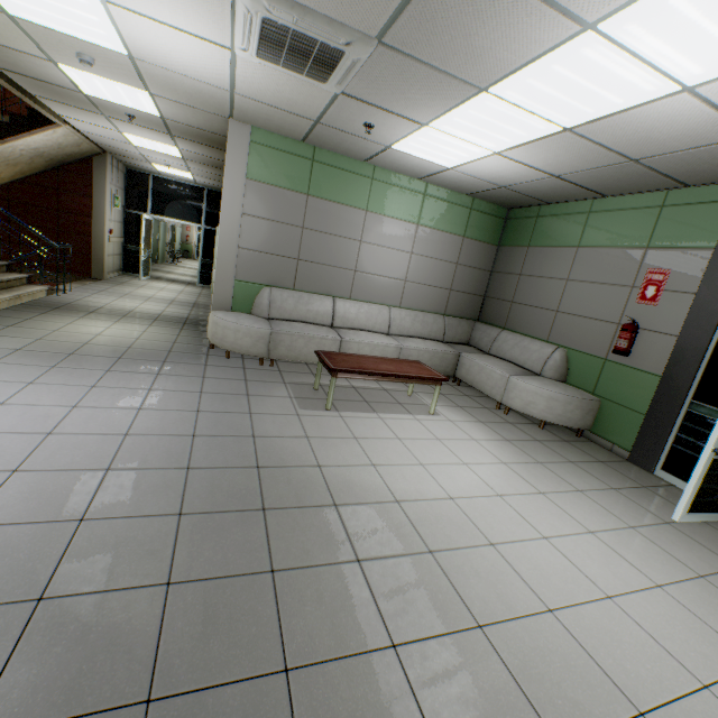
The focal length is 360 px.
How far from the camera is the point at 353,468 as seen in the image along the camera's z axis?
3090mm

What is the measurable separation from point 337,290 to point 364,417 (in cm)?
281

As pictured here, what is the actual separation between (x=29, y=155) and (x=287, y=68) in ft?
26.4

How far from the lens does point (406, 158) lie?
517 cm

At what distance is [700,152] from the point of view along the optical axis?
11.0 feet

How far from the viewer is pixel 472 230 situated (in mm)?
6758

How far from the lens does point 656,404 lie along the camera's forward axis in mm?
4277

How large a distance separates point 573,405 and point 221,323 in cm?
502

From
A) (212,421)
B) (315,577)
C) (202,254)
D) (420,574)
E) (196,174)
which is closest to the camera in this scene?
(315,577)

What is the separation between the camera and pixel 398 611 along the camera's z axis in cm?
185

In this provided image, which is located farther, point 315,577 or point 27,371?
point 27,371

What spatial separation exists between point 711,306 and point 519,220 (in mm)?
3474

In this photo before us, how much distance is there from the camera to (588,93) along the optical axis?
2.80 m

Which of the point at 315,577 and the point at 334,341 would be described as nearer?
the point at 315,577

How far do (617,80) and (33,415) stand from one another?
5.15 m

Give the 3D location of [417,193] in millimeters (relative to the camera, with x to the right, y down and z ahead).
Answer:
(1018, -2859, 6203)

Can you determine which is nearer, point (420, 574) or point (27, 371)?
point (420, 574)

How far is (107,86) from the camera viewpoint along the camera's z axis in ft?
15.5

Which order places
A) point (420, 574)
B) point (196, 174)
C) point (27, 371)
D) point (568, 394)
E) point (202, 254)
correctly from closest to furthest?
point (420, 574) → point (27, 371) → point (568, 394) → point (196, 174) → point (202, 254)

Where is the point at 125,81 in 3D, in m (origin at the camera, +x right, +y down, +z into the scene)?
(-2.88, -3.41, 4.41)

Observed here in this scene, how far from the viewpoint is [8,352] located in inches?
158

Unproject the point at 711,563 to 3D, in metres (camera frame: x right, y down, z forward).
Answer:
(2.72, 1.58, 2.77)

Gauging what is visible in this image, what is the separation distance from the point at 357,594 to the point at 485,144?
457 cm
